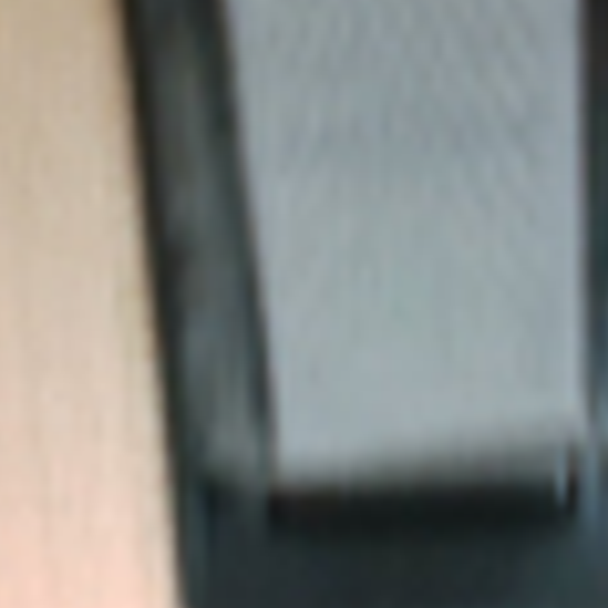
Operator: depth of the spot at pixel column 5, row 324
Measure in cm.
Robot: 21.1 centimetres.
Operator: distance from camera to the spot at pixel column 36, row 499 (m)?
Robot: 0.218 metres.
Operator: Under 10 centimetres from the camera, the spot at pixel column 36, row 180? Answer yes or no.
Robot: No.
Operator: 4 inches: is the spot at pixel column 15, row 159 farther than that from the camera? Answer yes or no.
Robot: Yes.
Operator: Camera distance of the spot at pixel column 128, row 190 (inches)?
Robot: 8.0 inches.
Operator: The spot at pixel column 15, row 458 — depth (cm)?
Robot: 21.6 centimetres.
